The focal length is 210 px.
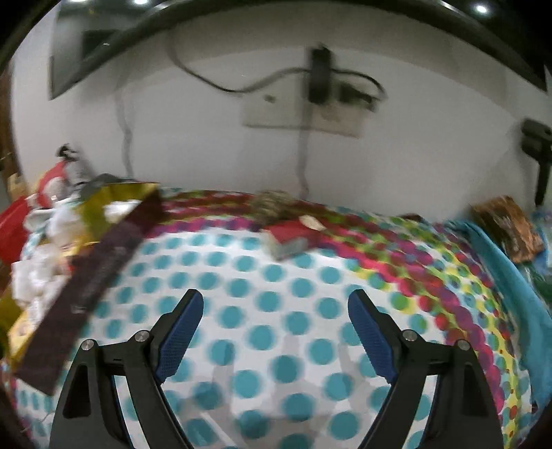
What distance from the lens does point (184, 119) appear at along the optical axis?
0.30 metres

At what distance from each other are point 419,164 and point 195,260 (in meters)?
0.34

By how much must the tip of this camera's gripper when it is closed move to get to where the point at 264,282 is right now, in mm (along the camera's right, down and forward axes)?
(-13, 12, 86)

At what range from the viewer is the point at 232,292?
205 millimetres

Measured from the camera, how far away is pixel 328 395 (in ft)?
0.41

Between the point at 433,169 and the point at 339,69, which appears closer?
the point at 339,69

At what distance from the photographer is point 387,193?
303mm

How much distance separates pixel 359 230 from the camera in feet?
0.93

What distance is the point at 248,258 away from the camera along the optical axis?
24.3 centimetres

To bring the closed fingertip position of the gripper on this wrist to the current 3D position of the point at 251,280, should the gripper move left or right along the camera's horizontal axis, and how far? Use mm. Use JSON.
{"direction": "left", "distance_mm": 27}

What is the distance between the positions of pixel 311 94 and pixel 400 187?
19.9cm

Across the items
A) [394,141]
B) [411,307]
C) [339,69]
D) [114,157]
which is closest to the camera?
[411,307]

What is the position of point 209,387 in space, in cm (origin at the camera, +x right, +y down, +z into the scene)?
(-5.1, 11.9, 12.9)

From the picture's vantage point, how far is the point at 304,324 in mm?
178

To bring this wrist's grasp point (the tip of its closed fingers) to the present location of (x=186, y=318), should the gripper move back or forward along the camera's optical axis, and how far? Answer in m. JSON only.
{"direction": "back", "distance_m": 0.043}

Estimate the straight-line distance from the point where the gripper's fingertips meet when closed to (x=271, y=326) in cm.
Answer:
6.5

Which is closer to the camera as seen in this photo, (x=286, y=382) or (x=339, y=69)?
(x=286, y=382)

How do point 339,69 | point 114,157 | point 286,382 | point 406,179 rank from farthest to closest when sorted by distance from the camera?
point 114,157 → point 406,179 → point 339,69 → point 286,382

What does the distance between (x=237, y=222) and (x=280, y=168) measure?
112 mm

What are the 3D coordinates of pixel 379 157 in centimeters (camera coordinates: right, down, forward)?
(15.4, -11.5, 27.3)

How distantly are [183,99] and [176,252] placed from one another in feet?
0.84

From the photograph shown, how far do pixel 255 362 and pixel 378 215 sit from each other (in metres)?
0.28

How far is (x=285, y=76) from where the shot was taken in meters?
0.23

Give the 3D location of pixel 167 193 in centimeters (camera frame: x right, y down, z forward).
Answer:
(-21.0, -7.9, 36.9)

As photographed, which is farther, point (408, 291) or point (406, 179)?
point (406, 179)

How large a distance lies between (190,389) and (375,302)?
18.8 cm

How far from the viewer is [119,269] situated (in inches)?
8.35
